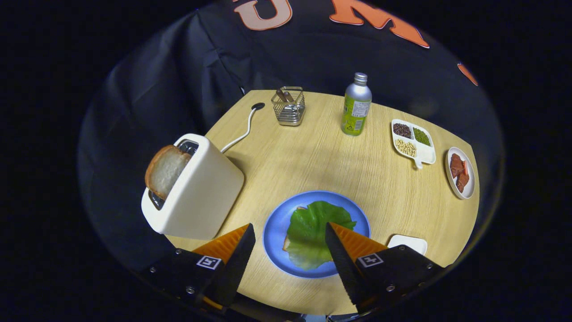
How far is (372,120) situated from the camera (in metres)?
0.397

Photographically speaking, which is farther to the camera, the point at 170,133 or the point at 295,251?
the point at 170,133

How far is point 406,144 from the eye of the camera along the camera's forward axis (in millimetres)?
311

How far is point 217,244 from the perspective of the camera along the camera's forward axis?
0.298 ft

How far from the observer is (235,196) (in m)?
0.319

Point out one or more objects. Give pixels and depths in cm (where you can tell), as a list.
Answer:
- small oval dish [461, 172]
- metal bottle [356, 105]: 27.4 cm
- bottom bread [287, 243]: 24.3 cm
- leafy greens [312, 232]: 24.2 cm

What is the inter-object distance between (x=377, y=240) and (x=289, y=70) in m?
0.832

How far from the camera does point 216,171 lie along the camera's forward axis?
9.73 inches

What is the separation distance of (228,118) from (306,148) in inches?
14.52

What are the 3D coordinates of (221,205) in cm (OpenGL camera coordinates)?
(-14.7, -9.3, -28.0)

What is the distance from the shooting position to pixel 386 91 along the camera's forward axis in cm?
40.2

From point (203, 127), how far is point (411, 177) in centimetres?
107.2

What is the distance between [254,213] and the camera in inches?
12.19

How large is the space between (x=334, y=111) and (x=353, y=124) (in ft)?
0.478

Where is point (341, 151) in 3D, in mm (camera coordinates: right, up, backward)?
(132, 45, -359)

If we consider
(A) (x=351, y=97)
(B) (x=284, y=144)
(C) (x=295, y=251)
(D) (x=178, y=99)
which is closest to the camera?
(C) (x=295, y=251)

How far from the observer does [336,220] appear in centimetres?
25.1

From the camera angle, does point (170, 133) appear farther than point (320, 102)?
Yes
